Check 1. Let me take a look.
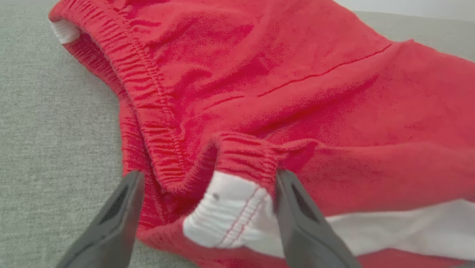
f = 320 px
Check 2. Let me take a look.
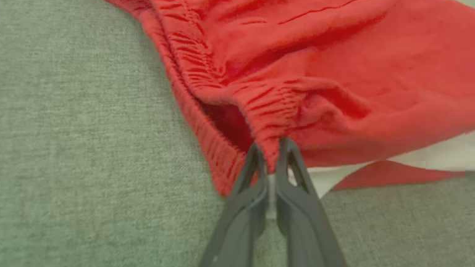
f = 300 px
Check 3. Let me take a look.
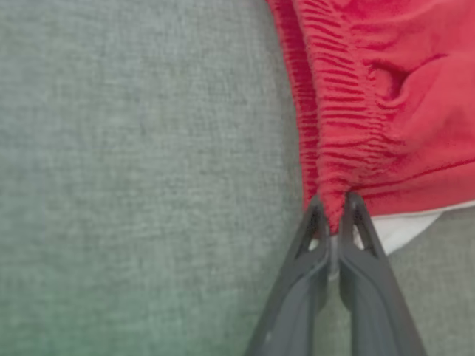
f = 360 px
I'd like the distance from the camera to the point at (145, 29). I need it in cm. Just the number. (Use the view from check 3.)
11.1
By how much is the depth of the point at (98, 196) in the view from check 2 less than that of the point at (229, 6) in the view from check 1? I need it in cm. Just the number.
9.3
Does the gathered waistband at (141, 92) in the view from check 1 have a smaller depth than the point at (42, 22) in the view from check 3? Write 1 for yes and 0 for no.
0
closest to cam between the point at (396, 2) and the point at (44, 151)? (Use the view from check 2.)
point at (44, 151)
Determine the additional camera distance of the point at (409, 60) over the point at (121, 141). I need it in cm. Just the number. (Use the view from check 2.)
6.2
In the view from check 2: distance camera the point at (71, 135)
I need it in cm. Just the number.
12.9
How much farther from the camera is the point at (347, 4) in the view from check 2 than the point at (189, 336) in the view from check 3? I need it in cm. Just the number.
11.4
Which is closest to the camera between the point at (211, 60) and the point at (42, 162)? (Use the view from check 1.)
point at (42, 162)
